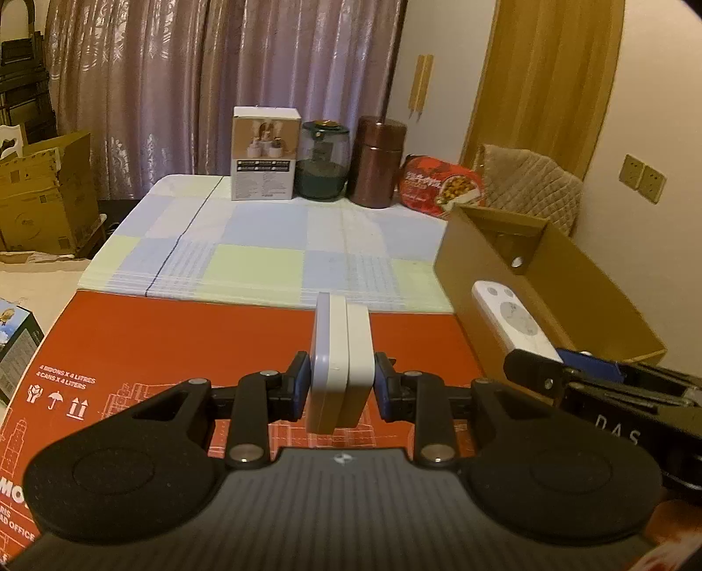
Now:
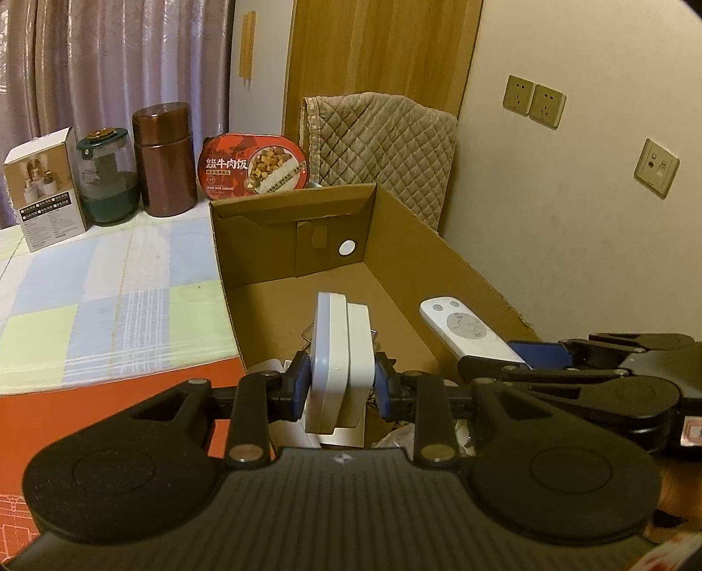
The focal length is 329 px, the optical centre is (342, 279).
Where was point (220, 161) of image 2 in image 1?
[419, 177]
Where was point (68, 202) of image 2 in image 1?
[286, 169]
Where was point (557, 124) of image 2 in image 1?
[657, 200]
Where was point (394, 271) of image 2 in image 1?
[550, 282]
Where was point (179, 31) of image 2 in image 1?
[347, 51]
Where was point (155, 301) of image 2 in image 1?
[380, 265]
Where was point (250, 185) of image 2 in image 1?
[440, 201]
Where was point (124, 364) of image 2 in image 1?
[363, 301]
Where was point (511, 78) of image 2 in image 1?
[628, 157]
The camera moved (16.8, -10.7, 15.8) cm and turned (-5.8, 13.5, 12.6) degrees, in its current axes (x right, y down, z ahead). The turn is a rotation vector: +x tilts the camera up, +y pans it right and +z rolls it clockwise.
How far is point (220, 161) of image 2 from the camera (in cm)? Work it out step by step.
Match in image 1: (419, 177)
Lens distortion: too large to triangulate
Estimated depth ≈ 54.6 cm
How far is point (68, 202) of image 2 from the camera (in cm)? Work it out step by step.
Match in image 1: (286, 169)
Lens distortion: too large to triangulate
Estimated depth ≈ 41.5 cm
